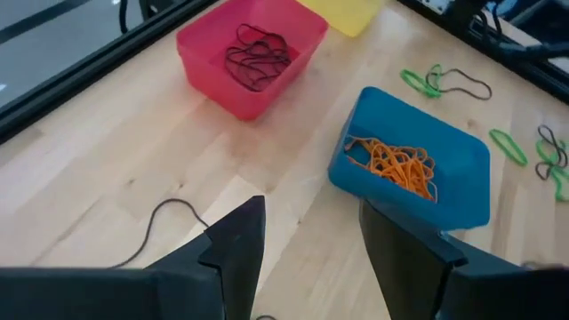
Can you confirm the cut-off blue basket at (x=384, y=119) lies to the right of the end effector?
yes
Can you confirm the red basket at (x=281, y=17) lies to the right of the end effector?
no
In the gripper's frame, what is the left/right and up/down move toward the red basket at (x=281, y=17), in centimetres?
Move 2.0 centimetres left and 11.5 centimetres up.
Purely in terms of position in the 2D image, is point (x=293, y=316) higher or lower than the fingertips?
Point (x=293, y=316) is lower in the 2D image.
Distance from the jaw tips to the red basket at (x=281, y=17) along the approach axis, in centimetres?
About 39.0 centimetres along the axis.
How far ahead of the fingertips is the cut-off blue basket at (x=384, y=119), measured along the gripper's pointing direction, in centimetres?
Something like 29.8 centimetres.
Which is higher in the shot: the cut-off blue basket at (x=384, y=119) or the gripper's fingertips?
The cut-off blue basket at (x=384, y=119) is higher in the shot.
